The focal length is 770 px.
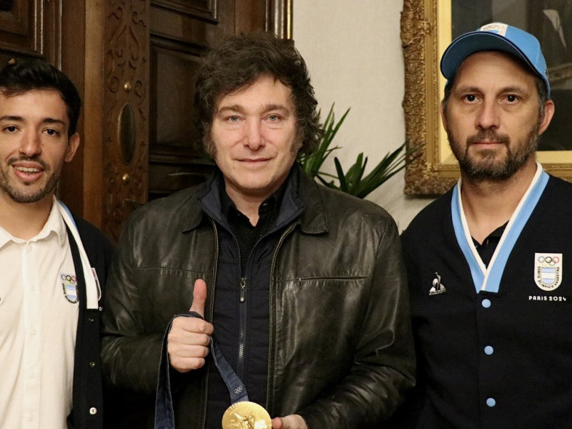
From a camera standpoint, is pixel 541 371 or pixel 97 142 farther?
pixel 97 142

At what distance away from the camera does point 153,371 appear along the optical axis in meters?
1.77

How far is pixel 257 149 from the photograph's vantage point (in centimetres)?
185

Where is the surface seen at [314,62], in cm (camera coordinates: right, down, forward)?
(14, -77, 392)

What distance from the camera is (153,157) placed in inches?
131

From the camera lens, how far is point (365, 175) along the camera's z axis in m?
3.90

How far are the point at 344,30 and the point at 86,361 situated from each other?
2455 mm

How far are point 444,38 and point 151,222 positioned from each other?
7.00 ft

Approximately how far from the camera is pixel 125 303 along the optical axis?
1.93 meters

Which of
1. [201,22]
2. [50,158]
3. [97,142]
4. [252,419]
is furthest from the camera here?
[201,22]

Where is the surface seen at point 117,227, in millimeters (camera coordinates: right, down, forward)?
(-667, 50, 3048)

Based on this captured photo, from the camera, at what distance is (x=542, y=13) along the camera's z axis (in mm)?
3435

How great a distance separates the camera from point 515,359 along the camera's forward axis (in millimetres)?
1831

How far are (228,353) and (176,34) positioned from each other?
2.03 meters

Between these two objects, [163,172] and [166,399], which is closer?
[166,399]

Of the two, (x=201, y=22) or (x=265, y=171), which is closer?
(x=265, y=171)

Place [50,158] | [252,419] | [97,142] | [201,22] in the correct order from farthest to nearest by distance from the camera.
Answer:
[201,22]
[97,142]
[50,158]
[252,419]

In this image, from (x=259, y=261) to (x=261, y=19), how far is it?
2287 mm

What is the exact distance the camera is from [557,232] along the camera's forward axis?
188 centimetres

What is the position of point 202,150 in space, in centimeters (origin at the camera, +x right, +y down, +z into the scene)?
(-23, -18, 215)

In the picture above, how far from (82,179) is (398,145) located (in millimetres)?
1572

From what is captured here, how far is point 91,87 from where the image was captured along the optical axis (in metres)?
2.94

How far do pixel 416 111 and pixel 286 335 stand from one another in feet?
6.90
